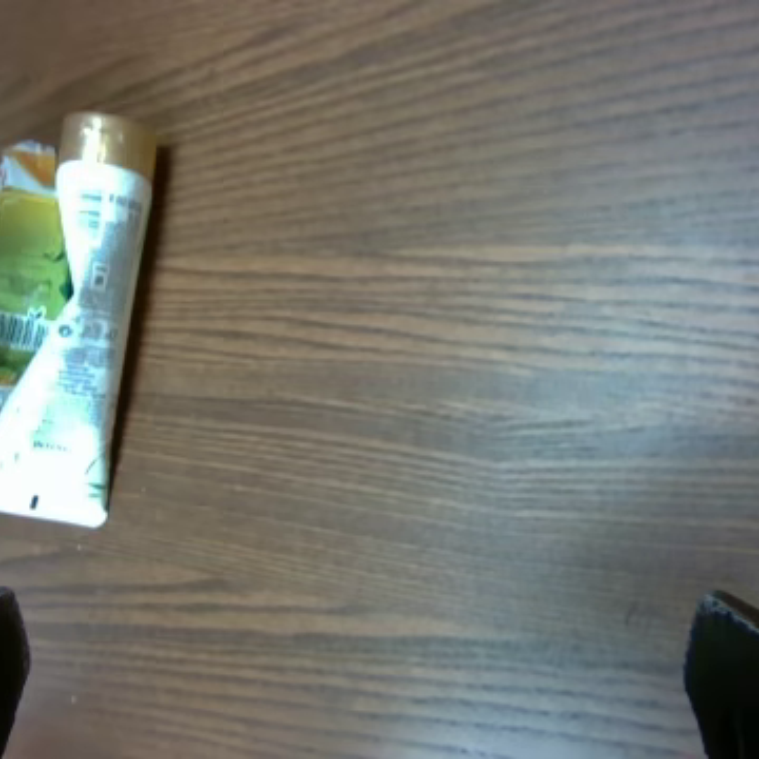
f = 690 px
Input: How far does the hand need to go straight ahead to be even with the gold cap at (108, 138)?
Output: 284 millimeters from the fingertips.
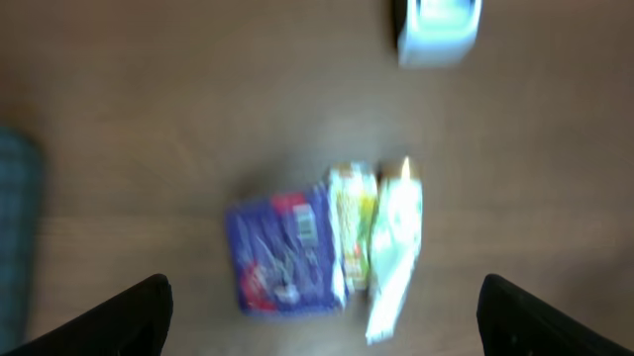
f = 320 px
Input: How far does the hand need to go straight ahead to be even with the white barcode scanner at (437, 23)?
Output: 340 millimeters from the fingertips.
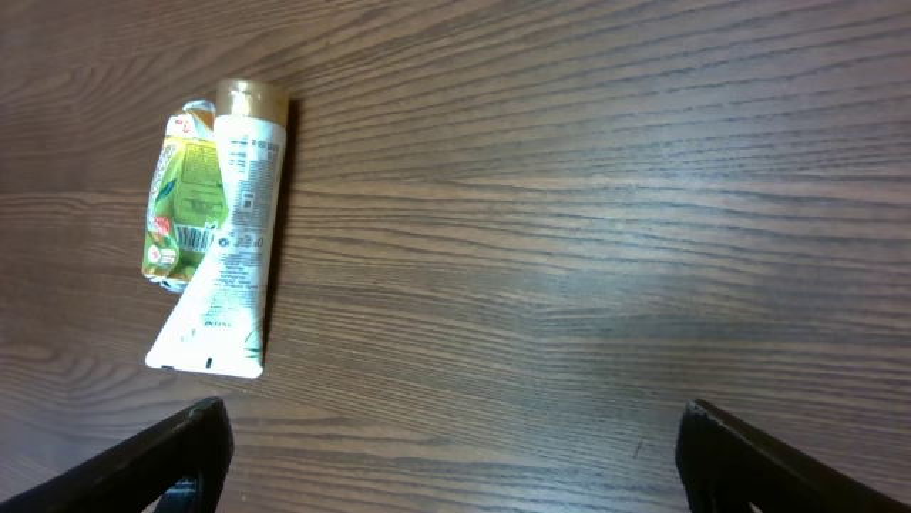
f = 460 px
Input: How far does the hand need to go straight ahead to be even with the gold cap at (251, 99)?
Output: 250 millimeters from the fingertips.
